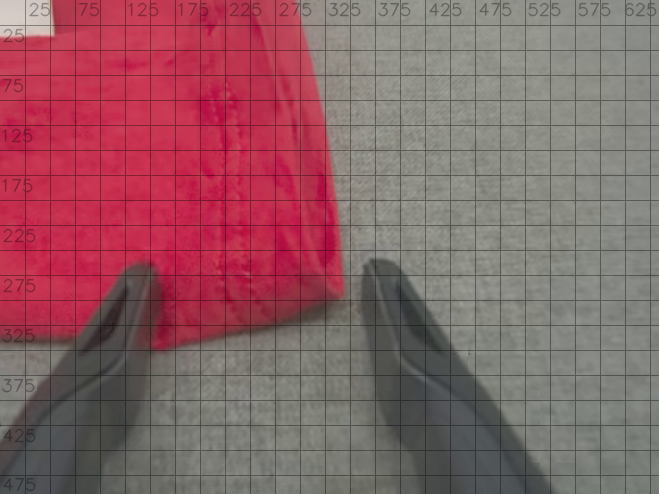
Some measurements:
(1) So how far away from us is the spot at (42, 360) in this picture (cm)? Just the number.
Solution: 9.4
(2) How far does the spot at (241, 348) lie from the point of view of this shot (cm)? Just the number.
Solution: 9.9
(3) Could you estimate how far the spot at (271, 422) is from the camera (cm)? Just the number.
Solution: 9.0
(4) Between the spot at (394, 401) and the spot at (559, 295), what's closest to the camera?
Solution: spot at (394, 401)
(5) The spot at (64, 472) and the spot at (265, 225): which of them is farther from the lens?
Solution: spot at (265, 225)
